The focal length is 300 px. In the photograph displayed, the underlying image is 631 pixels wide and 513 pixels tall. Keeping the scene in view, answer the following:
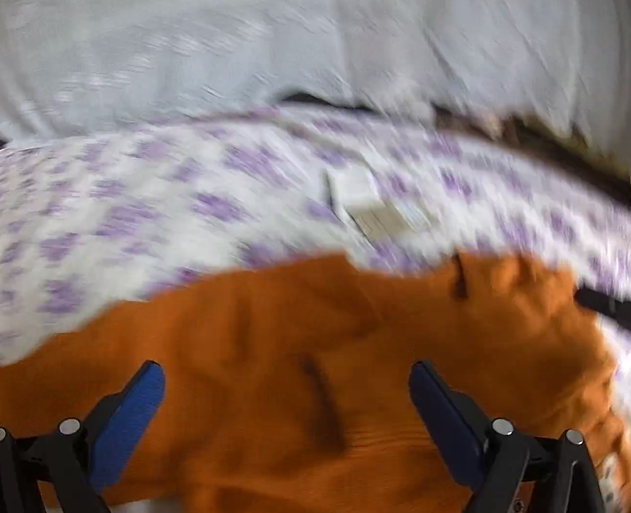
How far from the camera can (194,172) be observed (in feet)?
0.968

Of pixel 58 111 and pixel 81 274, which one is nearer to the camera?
pixel 81 274

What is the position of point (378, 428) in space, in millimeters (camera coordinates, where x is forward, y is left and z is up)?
(124, -32, -81)

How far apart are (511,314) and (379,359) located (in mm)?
120

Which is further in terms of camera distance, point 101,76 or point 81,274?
point 101,76

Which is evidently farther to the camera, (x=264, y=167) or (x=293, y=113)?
(x=293, y=113)

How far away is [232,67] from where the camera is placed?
17.50 inches

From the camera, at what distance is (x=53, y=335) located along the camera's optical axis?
0.414ft

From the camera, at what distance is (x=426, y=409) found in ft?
0.296

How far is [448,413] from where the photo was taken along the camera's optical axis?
76 millimetres

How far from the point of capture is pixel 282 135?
38.4 centimetres

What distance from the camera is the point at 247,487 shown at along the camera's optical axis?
9.7 centimetres

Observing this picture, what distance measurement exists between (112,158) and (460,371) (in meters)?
0.463

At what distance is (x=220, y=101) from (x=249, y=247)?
15.55 inches

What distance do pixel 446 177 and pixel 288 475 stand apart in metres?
0.337

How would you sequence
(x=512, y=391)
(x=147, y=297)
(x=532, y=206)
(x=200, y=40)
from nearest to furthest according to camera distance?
(x=512, y=391) → (x=147, y=297) → (x=532, y=206) → (x=200, y=40)

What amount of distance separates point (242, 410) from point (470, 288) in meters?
0.183

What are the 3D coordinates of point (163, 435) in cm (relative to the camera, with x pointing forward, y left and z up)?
(10.9, 7.0, -8.4)

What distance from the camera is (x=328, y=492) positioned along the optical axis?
3.91 inches

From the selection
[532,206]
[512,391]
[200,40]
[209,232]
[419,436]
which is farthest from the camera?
[200,40]

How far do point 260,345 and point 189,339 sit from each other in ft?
0.134

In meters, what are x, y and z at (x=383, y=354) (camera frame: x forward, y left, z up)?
(0.161, -0.039, -0.055)

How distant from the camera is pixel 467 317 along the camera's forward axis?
0.619ft
